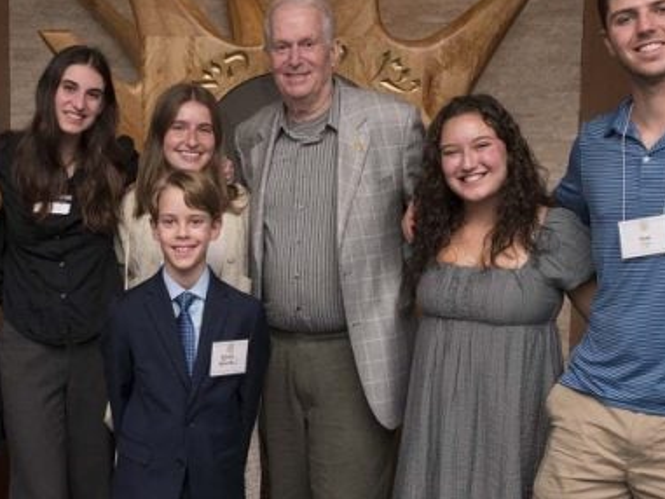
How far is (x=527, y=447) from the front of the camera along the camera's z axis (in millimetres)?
2902

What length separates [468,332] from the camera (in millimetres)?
2893

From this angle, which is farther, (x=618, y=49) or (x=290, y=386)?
(x=290, y=386)

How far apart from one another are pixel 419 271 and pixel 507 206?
270mm

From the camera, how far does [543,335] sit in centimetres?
291

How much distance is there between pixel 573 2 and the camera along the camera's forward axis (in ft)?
16.2

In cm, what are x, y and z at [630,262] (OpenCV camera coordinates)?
(65, 3, 270)

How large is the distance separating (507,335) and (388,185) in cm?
53

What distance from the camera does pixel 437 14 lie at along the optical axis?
16.3 feet

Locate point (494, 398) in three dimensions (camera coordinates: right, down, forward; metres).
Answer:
(0.38, 0.36, 2.89)

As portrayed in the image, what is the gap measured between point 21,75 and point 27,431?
217cm

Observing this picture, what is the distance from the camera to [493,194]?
114 inches

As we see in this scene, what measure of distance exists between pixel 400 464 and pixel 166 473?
615mm

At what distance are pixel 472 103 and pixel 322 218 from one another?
0.51 metres

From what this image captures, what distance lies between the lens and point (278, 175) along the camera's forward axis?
3193 mm

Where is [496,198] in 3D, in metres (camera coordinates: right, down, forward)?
(0.39, -0.12, 2.92)

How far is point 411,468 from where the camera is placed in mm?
2978

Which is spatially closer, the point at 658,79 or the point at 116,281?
the point at 658,79

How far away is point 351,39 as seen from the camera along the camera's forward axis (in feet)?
14.9

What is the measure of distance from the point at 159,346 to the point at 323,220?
0.60 meters

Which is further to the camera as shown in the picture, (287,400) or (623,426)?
(287,400)
